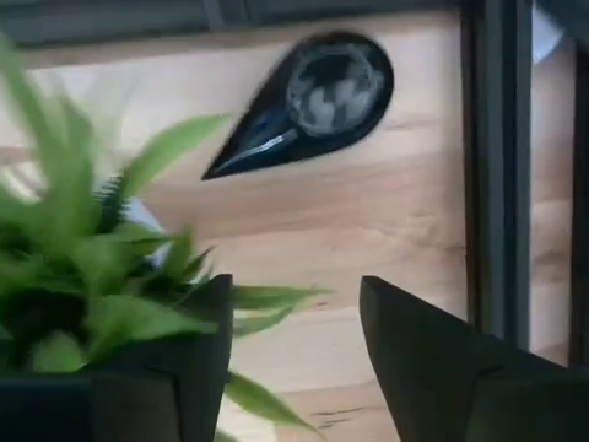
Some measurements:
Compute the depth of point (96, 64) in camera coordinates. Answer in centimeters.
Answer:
17.6
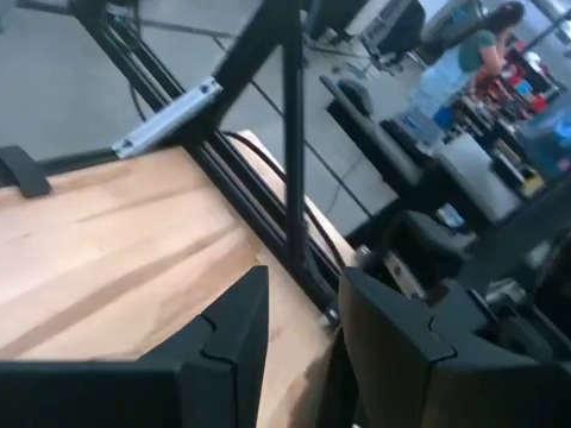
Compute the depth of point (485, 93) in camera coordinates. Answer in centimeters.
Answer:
337.3
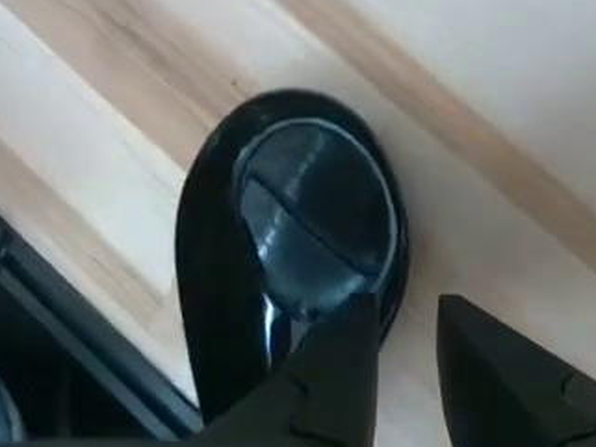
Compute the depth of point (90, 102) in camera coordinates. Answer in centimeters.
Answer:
14.7
